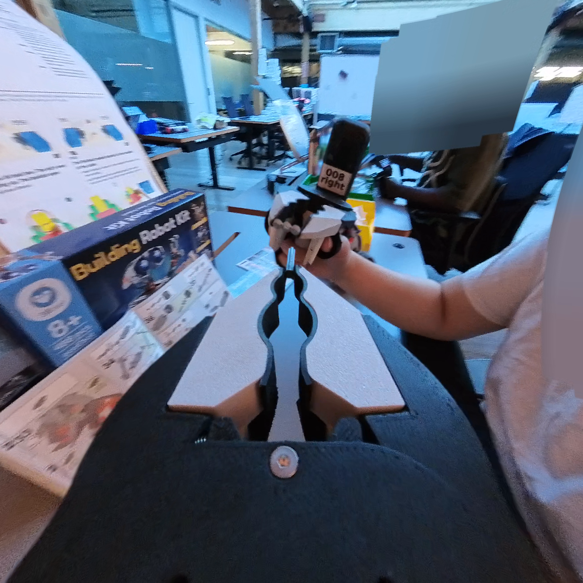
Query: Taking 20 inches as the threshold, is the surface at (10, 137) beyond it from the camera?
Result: No
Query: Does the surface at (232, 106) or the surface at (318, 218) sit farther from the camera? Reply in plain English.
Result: The surface at (232, 106) sits farther back.
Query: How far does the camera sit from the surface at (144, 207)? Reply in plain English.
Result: About 14.8 inches.
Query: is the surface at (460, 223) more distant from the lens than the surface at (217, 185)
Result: No
